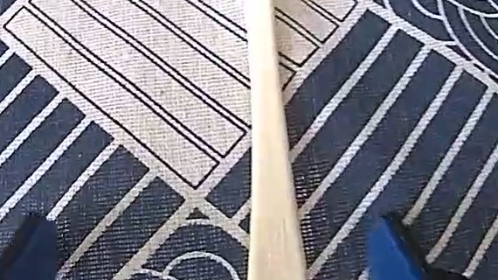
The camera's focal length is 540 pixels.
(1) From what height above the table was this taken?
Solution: approximately 12.5 centimeters
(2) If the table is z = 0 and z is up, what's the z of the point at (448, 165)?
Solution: approximately 0.0 centimeters
